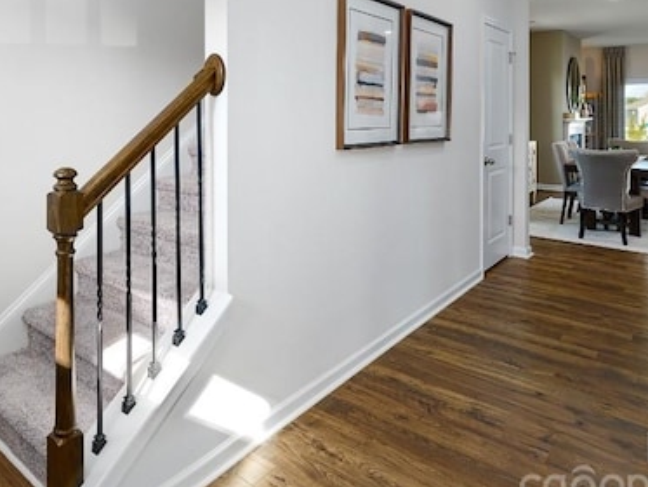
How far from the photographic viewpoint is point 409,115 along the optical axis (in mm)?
3193

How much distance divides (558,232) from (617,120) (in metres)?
7.06

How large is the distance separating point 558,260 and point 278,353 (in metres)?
3.76

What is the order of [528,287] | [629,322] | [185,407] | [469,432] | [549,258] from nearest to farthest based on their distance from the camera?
[185,407], [469,432], [629,322], [528,287], [549,258]

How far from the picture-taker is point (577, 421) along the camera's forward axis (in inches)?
98.4

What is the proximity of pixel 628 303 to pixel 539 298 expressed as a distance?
0.56 metres

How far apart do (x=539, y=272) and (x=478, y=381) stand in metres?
2.33

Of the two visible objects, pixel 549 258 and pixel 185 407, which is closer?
pixel 185 407

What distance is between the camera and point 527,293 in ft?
14.1

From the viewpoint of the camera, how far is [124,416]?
179cm

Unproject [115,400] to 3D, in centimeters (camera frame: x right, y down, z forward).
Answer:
(-70, 53, 185)

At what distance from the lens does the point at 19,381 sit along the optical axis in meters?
2.24

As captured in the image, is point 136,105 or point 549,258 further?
point 549,258

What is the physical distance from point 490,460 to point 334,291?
95cm

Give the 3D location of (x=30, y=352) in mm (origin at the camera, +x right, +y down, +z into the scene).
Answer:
(-1363, 503, 2514)

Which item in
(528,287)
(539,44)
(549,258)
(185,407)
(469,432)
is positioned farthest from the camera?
(539,44)

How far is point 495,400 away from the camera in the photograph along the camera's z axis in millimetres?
2657

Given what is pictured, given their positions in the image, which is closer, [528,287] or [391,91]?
[391,91]

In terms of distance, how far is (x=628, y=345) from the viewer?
11.0 feet

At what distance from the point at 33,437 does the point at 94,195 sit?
3.10ft

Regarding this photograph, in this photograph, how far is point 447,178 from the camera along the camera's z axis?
12.7 feet

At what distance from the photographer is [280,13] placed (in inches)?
84.9

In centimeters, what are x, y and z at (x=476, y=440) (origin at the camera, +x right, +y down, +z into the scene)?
(59, 78, 233)
